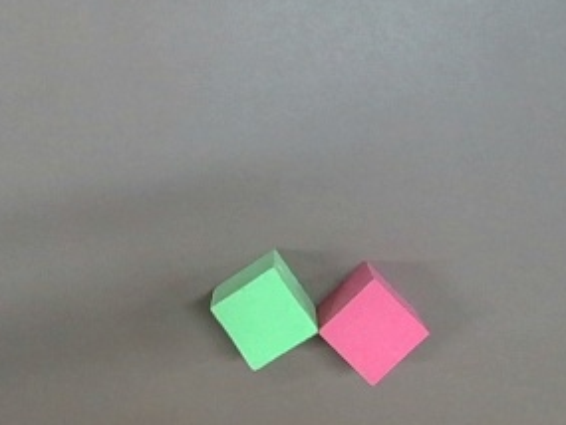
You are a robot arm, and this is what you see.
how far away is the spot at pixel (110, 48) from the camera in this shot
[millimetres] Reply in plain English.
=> The camera is 606mm from the spot at pixel (110, 48).
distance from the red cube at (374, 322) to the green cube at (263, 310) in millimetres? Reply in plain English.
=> That's roughly 84mm.
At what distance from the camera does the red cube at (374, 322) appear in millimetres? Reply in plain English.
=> I'd estimate 590mm.
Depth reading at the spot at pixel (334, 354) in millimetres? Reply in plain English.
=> 652mm from the camera.
